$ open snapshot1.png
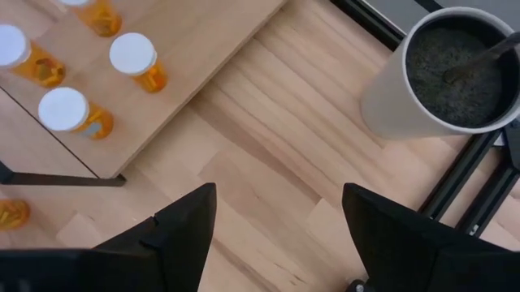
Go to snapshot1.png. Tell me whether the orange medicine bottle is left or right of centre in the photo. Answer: left
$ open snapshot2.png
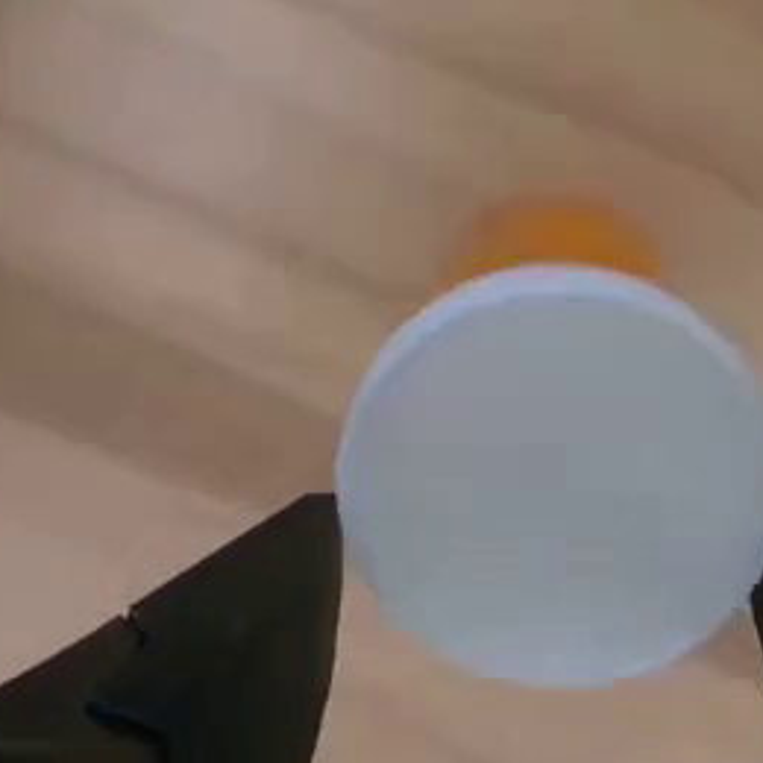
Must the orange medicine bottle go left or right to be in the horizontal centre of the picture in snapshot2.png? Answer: left
